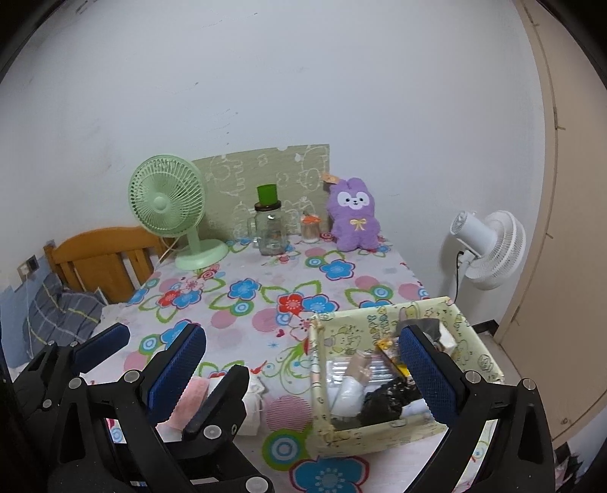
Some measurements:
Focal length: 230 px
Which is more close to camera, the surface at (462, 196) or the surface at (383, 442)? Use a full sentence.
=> Between the surface at (462, 196) and the surface at (383, 442), the one closer to the camera is the surface at (383, 442).
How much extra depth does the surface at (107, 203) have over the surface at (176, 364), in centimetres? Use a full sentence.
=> The distance from the camera to the surface at (107, 203) exceeds that to the surface at (176, 364) by 58.7 cm.
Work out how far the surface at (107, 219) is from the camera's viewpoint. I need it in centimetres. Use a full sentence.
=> The image puts the surface at (107, 219) at a depth of 69.4 cm.
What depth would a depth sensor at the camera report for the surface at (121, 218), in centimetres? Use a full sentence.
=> The distance from the camera to the surface at (121, 218) is 69.9 cm.
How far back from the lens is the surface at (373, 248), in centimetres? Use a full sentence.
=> Seen from the camera, the surface at (373, 248) lies at a depth of 62.5 cm.
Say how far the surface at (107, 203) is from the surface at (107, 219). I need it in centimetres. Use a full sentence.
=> A straight line from the surface at (107, 203) to the surface at (107, 219) would be 6.9 cm long.
